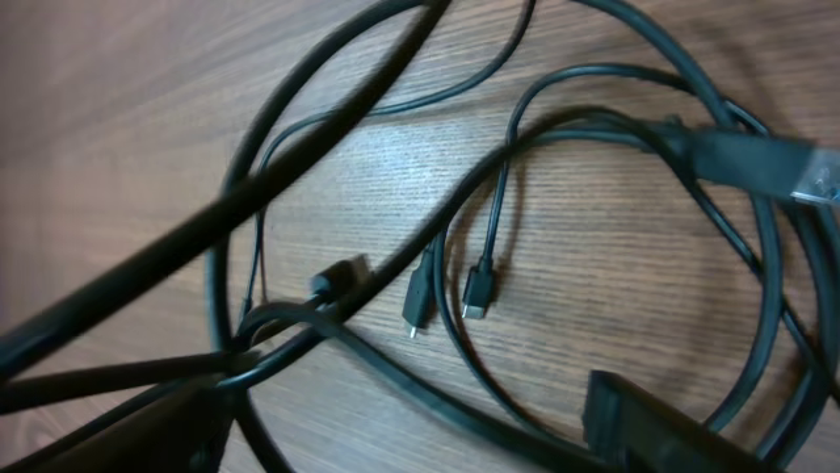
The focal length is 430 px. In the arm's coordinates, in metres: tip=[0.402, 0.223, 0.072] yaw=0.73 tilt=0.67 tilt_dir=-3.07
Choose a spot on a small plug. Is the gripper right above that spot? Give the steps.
Small plug: pixel (477, 300)
Where the gripper would land: (530, 319)
Gap right in the picture ≈ -0.019 m
Gap up in the picture ≈ 0.007 m
Picture right, in the arm's axes = (cos(yaw), sin(yaw)) = (cos(0.73), sin(0.73)) = (0.745, 0.667)
Picture up, in the arm's axes = (-sin(yaw), cos(yaw)) = (-0.667, 0.745)
Move = gap right × picture right + gap up × picture up = -0.019 × (0.745, 0.667) + 0.007 × (-0.667, 0.745) = (-0.019, -0.007) m
New position = tip + move = (0.402, 0.223) + (-0.019, -0.007) = (0.383, 0.216) m
Distance to move = √((-0.019)² + (-0.007)²) = 0.02025 m
Lined up (within 0.02 m)? 0.02025 ≥ 0.02, so no
